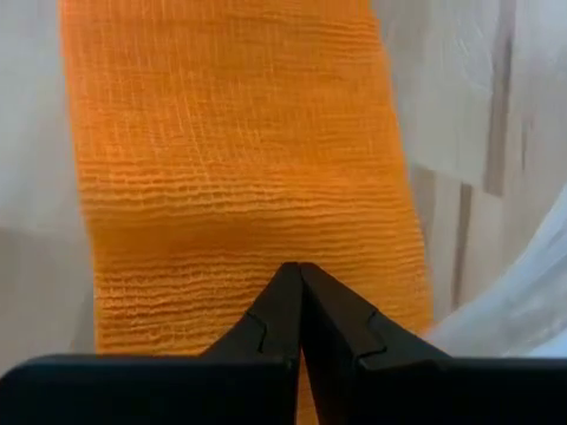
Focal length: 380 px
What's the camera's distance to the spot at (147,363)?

1.3in or so.

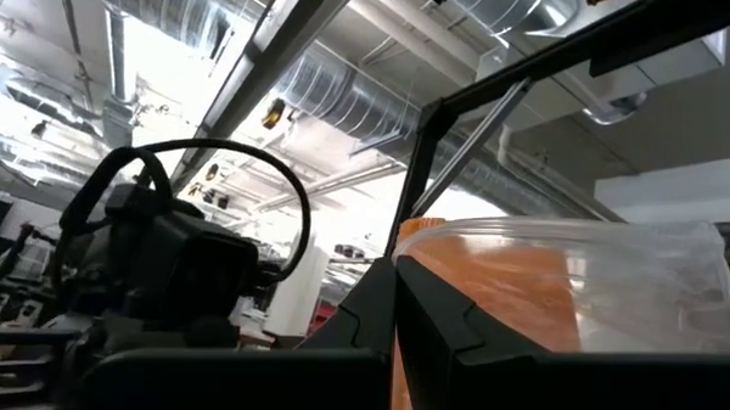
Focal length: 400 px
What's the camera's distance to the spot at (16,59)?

138.2in or so.

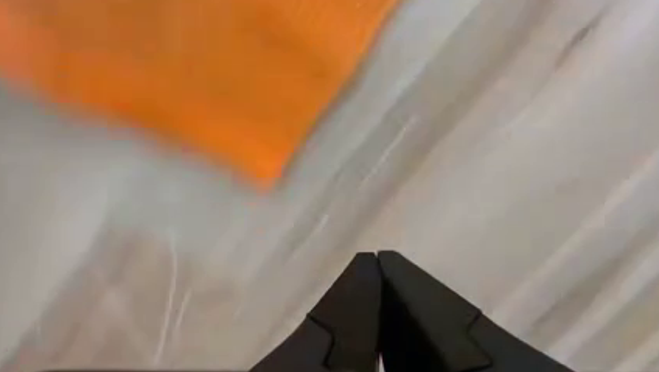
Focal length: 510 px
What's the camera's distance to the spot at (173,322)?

6.0in or so.

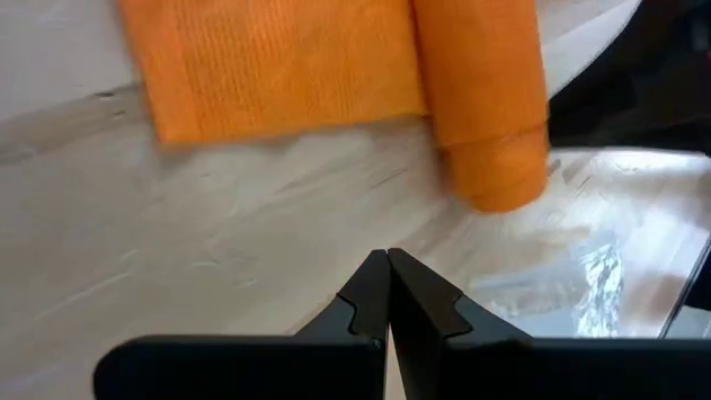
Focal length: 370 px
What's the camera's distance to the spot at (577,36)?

9.4in or so.

